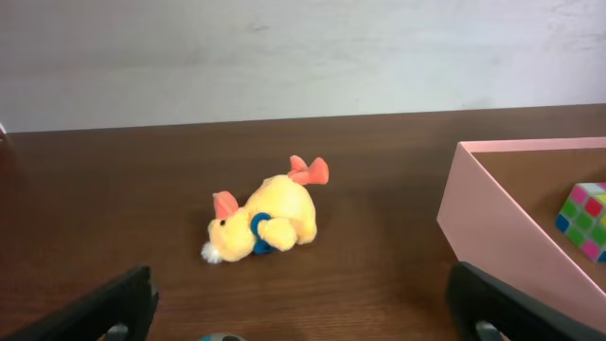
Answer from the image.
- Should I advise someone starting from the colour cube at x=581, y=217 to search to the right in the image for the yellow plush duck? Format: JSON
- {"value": "no"}
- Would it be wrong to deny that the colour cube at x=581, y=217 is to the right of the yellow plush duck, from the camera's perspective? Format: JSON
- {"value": "yes"}
